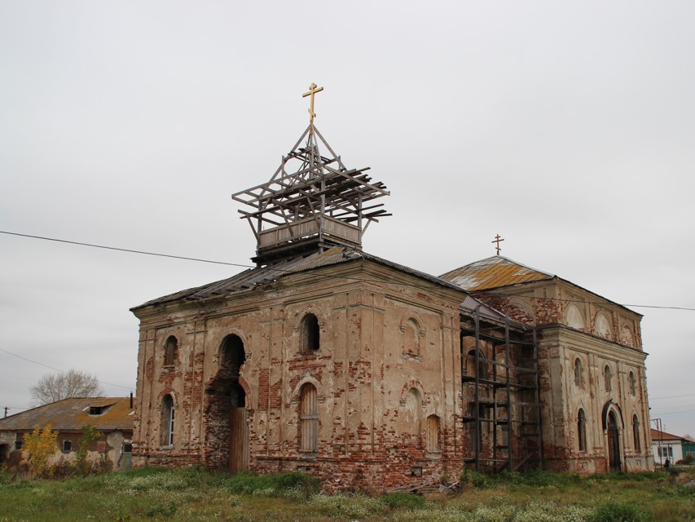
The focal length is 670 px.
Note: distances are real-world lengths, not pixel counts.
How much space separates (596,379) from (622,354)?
3.44 metres

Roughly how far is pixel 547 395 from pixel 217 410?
12.5 meters

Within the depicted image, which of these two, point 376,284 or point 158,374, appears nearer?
point 376,284

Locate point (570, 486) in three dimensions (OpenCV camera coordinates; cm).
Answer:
(745, 751, 2215)

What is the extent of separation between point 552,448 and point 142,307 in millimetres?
16084

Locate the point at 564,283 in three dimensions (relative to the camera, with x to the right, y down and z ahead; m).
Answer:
(8.71, 0.90, 26.70)

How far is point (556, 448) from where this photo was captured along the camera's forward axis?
25.0m

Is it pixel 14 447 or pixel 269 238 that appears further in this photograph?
pixel 14 447

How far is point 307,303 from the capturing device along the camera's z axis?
19.4 meters

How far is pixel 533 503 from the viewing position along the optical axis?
53.1ft

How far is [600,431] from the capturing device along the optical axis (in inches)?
1080

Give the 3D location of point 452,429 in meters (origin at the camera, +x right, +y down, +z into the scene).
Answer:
(3.15, 5.04, 19.96)

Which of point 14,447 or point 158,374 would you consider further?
point 14,447

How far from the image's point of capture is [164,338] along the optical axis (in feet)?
77.8

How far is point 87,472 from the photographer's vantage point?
104 feet

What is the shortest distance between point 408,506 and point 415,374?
4205 mm

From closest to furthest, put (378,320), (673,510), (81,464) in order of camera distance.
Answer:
(673,510) < (378,320) < (81,464)

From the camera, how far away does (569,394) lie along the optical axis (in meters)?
25.8

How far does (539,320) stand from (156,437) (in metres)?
15.0

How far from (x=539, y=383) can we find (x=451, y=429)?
7.44 metres

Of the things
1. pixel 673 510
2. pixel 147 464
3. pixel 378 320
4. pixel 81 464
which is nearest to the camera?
pixel 673 510

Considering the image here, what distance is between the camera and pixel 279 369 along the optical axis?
19.7 metres

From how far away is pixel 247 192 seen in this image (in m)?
25.5
